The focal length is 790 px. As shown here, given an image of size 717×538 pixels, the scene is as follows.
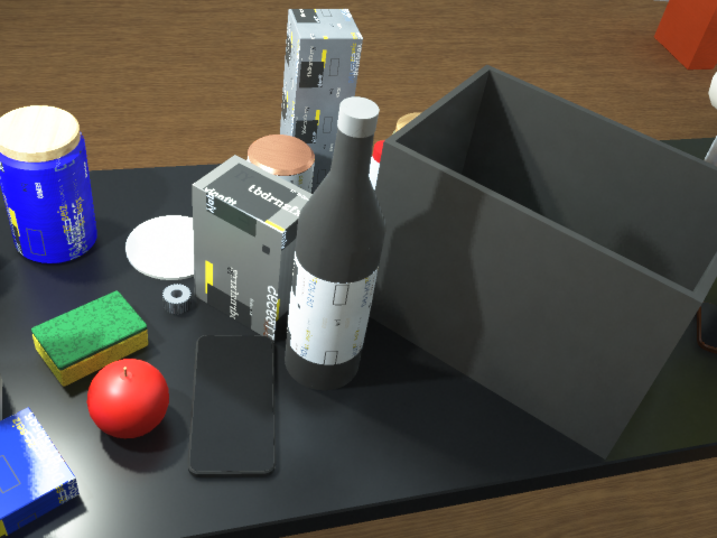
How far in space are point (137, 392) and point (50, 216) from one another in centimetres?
23.9

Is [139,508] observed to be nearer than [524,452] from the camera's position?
Yes

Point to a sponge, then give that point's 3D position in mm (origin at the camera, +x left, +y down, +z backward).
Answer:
(90, 337), at (255, 65, -750)

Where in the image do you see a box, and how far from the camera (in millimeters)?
(247, 243), 746 millimeters

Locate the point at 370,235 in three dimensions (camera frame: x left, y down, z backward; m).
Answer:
(-0.010, -0.027, -0.655)

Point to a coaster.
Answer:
[163,248]

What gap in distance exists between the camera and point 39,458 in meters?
0.656

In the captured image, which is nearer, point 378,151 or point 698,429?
point 698,429

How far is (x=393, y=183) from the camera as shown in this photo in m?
0.734

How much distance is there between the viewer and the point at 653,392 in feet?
2.726

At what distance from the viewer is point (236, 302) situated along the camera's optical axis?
80.9cm

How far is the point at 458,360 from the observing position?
0.810 meters

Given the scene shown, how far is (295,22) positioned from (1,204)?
0.397 m

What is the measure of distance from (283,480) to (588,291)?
1.025 ft

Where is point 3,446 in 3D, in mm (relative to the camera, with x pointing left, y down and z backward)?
(296, 148, -660)

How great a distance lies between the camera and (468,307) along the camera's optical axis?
2.499ft

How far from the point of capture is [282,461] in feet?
2.346

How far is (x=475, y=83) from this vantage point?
819 millimetres

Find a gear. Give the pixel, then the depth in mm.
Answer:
(176, 298), 818 mm

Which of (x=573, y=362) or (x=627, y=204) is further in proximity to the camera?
(x=627, y=204)

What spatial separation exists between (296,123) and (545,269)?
14.70 inches
